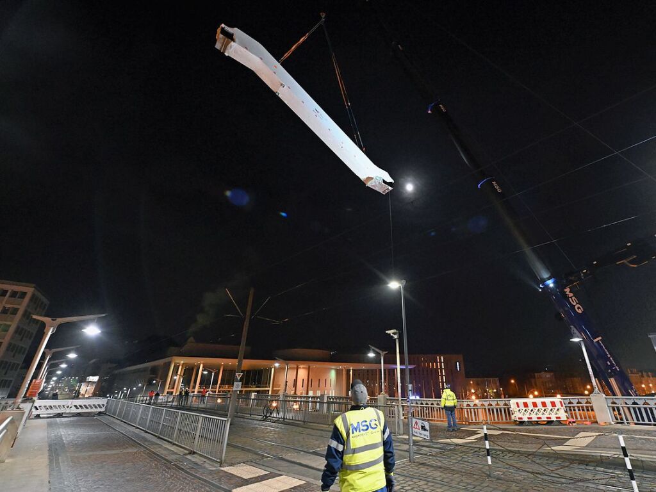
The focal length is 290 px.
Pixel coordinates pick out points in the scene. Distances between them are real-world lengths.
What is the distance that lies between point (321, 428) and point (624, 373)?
1503cm

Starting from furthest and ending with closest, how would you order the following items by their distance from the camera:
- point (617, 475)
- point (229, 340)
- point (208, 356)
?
point (229, 340)
point (208, 356)
point (617, 475)

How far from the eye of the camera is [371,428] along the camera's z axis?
11.4 ft

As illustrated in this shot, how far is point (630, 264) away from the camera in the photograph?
14.6m

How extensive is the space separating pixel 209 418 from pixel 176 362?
32886mm

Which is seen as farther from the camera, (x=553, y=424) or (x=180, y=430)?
(x=553, y=424)

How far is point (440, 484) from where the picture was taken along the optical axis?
626 centimetres

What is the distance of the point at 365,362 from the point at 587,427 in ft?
102

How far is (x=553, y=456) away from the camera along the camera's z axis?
7.95 meters

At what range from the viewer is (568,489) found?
5801 mm

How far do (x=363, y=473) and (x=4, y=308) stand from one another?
282 ft

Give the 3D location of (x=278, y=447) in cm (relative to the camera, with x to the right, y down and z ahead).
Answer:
(-171, 704, 1009)

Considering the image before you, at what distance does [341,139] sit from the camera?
7.97 metres

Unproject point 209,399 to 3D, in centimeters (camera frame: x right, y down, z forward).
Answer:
(-1009, 1303, 2455)

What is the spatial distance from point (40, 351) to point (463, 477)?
18576 millimetres

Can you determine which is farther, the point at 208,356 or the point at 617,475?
the point at 208,356

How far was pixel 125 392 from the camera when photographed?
55.9 m

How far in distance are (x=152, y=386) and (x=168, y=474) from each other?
4881 centimetres

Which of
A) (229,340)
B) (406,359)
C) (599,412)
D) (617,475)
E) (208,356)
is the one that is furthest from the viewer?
(229,340)

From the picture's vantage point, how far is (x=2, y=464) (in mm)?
7293

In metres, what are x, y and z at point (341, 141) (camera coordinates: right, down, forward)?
(0.36, -2.87, 7.92)

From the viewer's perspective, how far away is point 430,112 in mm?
19172
